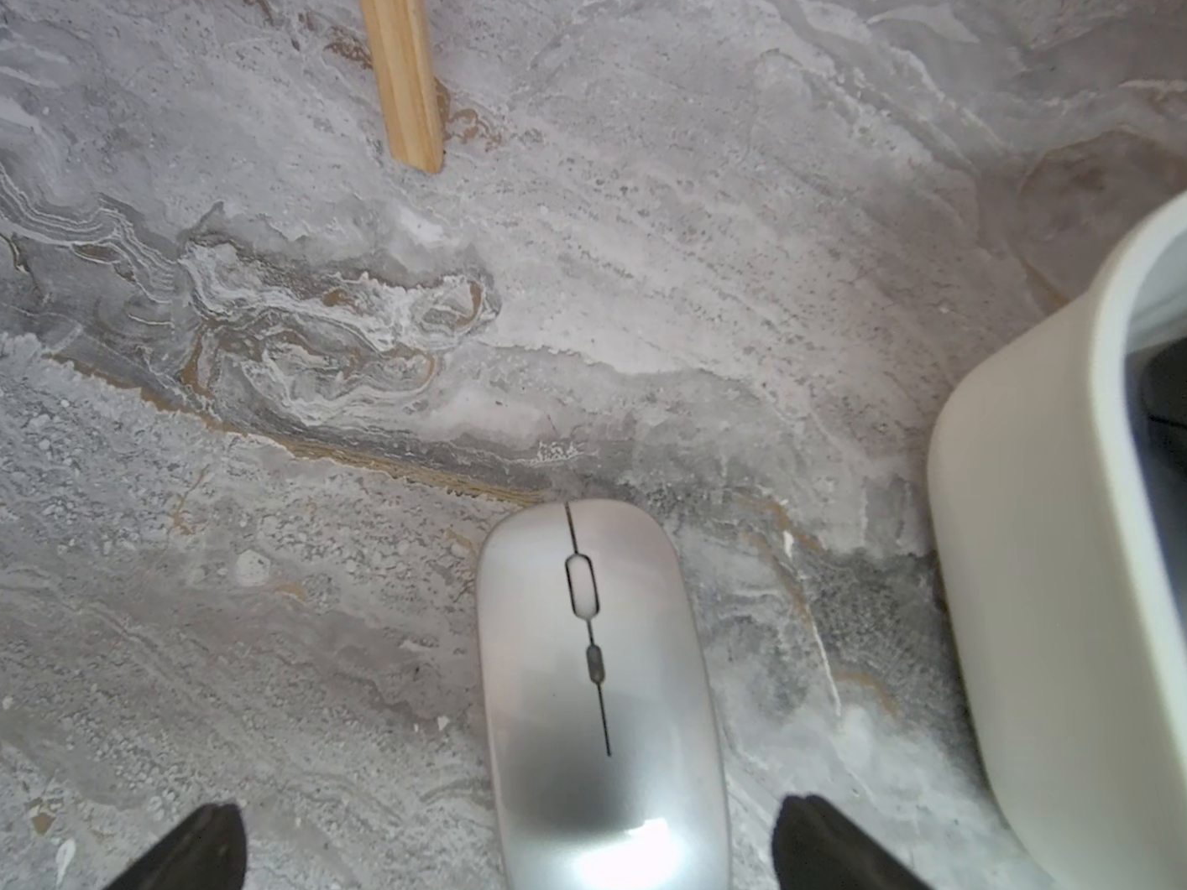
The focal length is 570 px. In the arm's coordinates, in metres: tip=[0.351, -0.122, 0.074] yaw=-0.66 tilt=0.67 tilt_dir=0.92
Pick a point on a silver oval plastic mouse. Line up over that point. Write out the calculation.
Silver oval plastic mouse: at (599, 706)
Going straight down, the gripper lands at: (511, 763)
Error right in the picture: about 0.021 m
Error up in the picture: about 0.012 m
Picture right, in the arm's axes = (cos(yaw), sin(yaw)) = (cos(-0.66), sin(-0.66)) = (0.790, -0.613)
Picture up, in the arm's axes = (-sin(yaw), cos(yaw)) = (0.613, 0.790)
Move = error right * picture right + error up * picture up = 0.021 * (0.790, -0.613) + 0.012 * (0.613, 0.790) = (0.024, -0.003) m
New position = tip + move = (0.351, -0.122) + (0.024, -0.003) = (0.375, -0.125) m
Length of the move = sqrt(0.024^2 + (-0.003)^2) = 0.024 m
Lined up before moving (within 0.02 m)? 0.024 >= 0.02, so no
